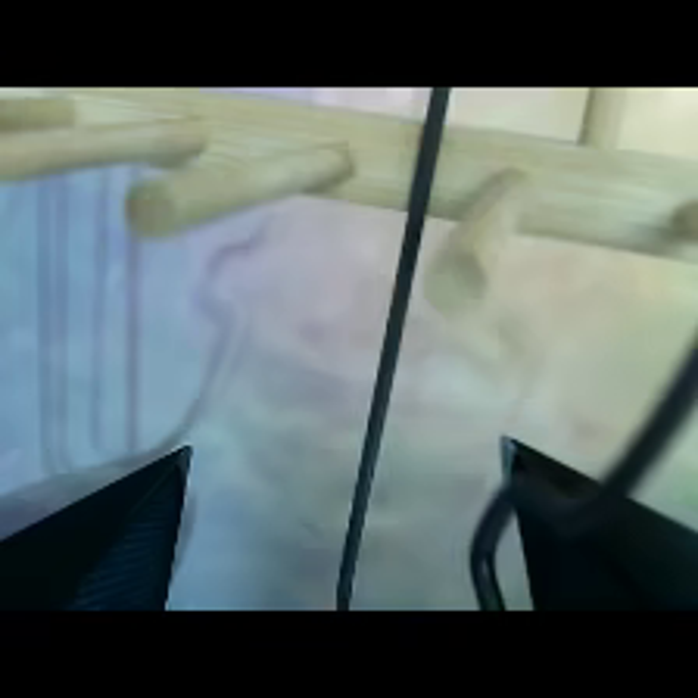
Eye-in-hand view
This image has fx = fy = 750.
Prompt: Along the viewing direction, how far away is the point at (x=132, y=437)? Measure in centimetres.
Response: 25 centimetres

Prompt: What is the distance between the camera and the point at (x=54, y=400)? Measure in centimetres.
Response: 25 centimetres

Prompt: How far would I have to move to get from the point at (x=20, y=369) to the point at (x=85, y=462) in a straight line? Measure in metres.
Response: 0.04 metres

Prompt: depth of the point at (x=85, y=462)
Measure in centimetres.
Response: 26 centimetres

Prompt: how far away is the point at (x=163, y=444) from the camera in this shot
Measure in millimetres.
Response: 244 millimetres

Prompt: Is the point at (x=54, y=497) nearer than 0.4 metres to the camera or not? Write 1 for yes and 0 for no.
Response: 1

